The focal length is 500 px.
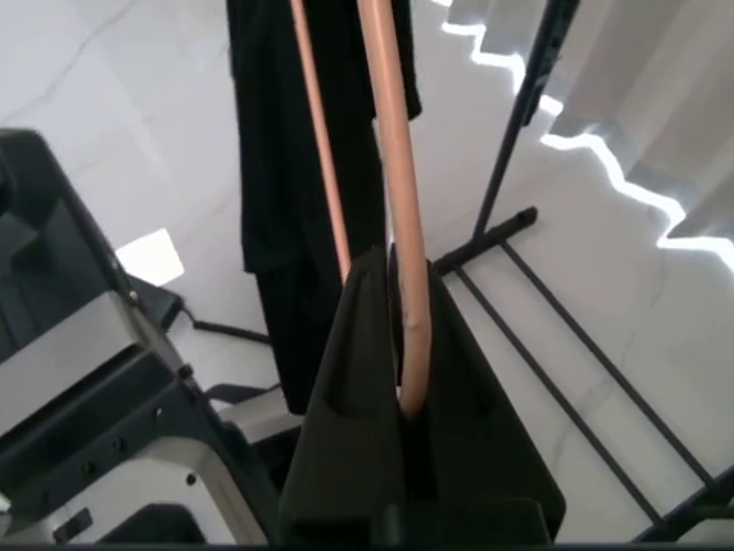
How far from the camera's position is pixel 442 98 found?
1509 millimetres

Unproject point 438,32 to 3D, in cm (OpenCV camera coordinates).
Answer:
(23.3, -79.8, 162.0)

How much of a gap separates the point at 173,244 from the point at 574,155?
44.82 inches

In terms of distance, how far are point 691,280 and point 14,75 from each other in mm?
2165

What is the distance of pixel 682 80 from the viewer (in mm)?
1156

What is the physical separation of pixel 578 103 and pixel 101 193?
4.552 ft

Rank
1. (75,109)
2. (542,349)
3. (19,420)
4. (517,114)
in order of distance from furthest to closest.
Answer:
(75,109)
(542,349)
(517,114)
(19,420)

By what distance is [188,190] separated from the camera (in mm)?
1363

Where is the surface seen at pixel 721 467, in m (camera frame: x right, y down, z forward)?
(0.751, 0.408, 1.062)

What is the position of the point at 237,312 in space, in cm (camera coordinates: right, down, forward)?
(-32.0, 9.2, 121.3)

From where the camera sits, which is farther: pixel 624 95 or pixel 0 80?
pixel 0 80

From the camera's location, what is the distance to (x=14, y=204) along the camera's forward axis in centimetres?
40.4

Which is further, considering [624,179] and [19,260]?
[624,179]

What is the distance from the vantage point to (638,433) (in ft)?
3.617

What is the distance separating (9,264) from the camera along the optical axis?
393mm

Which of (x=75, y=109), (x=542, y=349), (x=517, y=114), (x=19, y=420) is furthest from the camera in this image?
(x=75, y=109)

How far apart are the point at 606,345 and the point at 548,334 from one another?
13.5cm

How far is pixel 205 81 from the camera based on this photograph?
4.956ft

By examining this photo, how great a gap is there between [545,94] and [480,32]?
0.308m

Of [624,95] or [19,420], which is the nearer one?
[19,420]

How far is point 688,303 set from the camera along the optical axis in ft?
4.017

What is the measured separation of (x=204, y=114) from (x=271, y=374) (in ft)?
2.714

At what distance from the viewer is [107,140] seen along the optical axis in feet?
4.809
